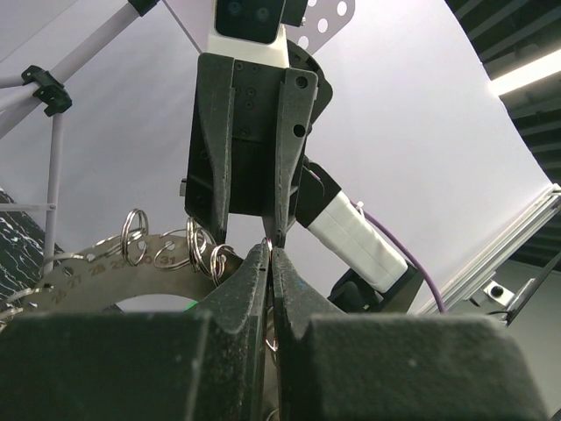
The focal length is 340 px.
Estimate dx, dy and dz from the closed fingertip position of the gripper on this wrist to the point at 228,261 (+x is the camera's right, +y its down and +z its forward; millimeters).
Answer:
(-18, 2, -3)

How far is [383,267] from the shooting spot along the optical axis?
0.435m

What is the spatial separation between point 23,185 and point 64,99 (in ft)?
1.342

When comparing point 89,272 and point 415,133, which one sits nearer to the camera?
point 89,272

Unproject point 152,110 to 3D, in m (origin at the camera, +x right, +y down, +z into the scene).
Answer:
(-0.258, -0.216, 0.722)

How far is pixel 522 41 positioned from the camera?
258.8 centimetres

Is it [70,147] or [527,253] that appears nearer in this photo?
[70,147]

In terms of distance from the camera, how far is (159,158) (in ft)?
2.395

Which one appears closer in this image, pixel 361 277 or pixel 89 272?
pixel 89 272

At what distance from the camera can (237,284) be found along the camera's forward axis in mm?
98

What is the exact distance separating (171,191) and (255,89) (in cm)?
55.6

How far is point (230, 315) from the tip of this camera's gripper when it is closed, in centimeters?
7.4

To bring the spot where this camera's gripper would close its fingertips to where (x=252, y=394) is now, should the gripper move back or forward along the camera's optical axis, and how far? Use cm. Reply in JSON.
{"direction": "back", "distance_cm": 8.4}

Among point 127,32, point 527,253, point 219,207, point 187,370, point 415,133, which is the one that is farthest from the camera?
point 527,253

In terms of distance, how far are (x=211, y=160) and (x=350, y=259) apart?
26.7cm

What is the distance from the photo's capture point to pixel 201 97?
0.202 metres

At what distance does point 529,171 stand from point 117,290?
957 mm

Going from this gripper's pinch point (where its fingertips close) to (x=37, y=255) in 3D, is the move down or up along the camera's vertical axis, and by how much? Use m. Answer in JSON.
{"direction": "down", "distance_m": 0.059}

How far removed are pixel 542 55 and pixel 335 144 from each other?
2677mm

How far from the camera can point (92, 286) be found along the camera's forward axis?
14.0 cm

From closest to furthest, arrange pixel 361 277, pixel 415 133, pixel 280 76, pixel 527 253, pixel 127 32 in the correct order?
pixel 280 76 → pixel 361 277 → pixel 127 32 → pixel 415 133 → pixel 527 253

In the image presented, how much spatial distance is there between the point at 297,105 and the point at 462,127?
2.390 ft

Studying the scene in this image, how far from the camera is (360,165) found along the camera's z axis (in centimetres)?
77.9

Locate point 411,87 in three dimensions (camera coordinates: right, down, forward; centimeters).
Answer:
(31.2, -28.6, 77.4)

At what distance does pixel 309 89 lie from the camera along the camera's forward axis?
21.4cm

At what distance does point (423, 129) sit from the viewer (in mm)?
783

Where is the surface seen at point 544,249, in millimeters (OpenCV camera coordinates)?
(2669, 357, 3343)
